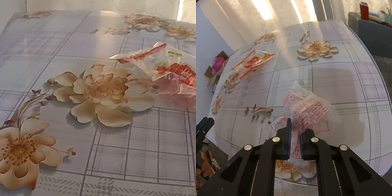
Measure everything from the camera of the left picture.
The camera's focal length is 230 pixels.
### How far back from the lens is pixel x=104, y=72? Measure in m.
0.31

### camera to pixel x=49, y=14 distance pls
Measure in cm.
52

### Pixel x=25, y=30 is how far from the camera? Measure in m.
0.45

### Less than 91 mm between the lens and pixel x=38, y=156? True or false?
false

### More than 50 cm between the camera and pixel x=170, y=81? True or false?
false

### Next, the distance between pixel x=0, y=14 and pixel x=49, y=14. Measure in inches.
24

